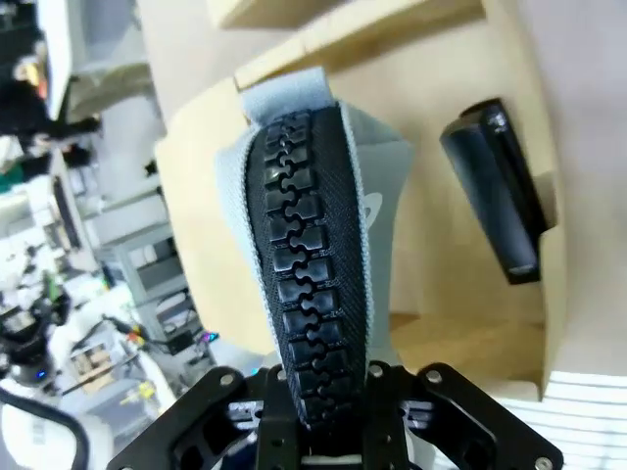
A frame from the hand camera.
In terms of distance to the camera, between the spot at pixel (509, 437) and the spot at pixel (92, 166) the larger belongs to the spot at pixel (92, 166).
The camera depth at the spot at pixel (622, 269) is 0.18 m.
In this image, the depth of the spot at pixel (73, 198) is roughly 1.39 m.
